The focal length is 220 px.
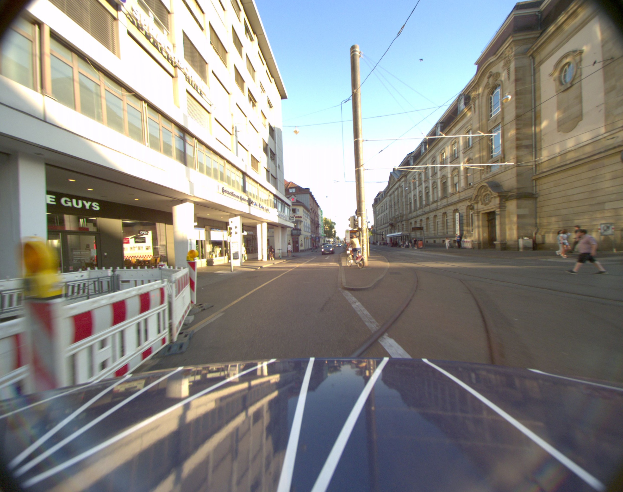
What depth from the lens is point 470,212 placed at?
90.9 ft

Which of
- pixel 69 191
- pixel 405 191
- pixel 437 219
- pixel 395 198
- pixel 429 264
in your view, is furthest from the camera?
pixel 395 198

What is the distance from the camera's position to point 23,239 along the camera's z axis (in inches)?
218

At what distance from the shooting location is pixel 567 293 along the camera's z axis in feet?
19.2

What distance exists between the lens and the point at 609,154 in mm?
13618

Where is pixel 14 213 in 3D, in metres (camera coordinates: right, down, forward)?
(-7.36, -0.86, 5.40)

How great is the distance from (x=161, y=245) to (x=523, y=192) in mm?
29302

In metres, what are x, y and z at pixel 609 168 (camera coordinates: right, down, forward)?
(18.53, -4.99, 13.65)

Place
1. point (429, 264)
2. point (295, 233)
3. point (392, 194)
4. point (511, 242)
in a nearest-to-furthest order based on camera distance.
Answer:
point (429, 264) < point (511, 242) < point (295, 233) < point (392, 194)

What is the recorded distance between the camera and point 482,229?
23484 millimetres

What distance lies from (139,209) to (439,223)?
38.6m

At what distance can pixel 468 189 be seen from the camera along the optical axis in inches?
1071

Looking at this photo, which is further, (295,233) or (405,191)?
(405,191)

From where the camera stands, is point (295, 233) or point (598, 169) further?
point (295, 233)

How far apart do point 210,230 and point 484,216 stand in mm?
27807

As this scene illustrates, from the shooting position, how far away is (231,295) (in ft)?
24.9

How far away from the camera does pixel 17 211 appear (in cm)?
542

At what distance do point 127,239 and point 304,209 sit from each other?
3674 cm

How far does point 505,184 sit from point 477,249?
6436mm

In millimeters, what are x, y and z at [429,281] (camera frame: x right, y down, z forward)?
(4498, 1255, 8402)

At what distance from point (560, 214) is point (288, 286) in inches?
868

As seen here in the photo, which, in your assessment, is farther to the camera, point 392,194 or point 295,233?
point 392,194

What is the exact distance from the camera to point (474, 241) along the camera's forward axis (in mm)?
25444
